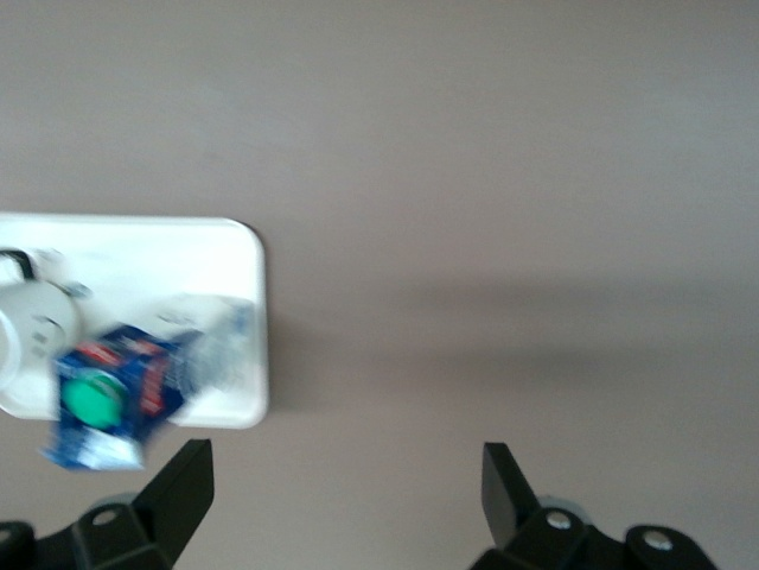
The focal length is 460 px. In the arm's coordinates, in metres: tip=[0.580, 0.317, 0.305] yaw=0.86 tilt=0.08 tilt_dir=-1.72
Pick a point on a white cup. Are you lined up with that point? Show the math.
White cup: at (40, 321)
Where the gripper would land: (388, 298)
Error right in the picture ~ -0.326 m
Error up in the picture ~ -0.012 m
Picture right, in the arm's axes = (cos(yaw), sin(yaw)) = (cos(0.86), sin(0.86)) = (0.652, 0.758)
Picture up, in the arm's axes = (-sin(yaw), cos(yaw)) = (-0.758, 0.652)
Move = error right * picture right + error up * picture up = -0.326 * (0.652, 0.758) + (-0.012) * (-0.758, 0.652) = (-0.203, -0.255) m
Goal = tip + move = (0.580, 0.317) + (-0.203, -0.255) = (0.377, 0.062) m
Distance to move = sqrt((-0.203)**2 + (-0.255)**2) = 0.326 m
Lined up (within 0.02 m)? 0.326 >= 0.02, so no
